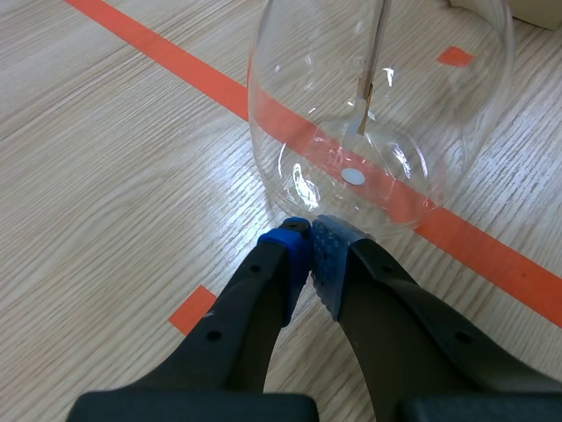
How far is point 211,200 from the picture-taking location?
0.171 metres

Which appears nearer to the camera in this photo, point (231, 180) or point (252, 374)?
point (252, 374)

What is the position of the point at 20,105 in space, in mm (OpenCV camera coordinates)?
(-167, -71, 217)

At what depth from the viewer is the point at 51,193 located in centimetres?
18.0

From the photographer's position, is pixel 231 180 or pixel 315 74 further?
pixel 315 74

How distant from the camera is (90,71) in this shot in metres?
0.228

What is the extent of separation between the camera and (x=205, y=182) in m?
0.177

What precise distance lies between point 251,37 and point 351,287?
0.203 metres

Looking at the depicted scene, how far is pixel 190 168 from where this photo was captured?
18.2cm

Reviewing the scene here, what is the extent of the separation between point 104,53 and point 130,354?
206 mm

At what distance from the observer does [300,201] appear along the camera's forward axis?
0.166m

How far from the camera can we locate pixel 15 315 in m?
0.149

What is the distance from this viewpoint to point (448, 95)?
7.69 inches

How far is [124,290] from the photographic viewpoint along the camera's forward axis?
0.497ft

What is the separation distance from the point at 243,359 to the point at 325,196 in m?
0.113

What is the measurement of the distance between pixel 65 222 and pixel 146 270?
0.176 feet

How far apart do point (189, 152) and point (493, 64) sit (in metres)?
0.187

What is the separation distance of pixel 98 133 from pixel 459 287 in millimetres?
205

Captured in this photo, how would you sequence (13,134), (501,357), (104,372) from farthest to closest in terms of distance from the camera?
(13,134) → (104,372) → (501,357)

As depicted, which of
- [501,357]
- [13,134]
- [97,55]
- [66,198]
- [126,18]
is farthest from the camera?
[126,18]

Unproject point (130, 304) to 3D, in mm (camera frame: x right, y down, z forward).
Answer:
(-66, 37, 148)

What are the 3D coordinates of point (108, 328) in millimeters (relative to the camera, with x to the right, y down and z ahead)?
(-73, 46, 144)

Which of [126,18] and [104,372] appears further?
[126,18]
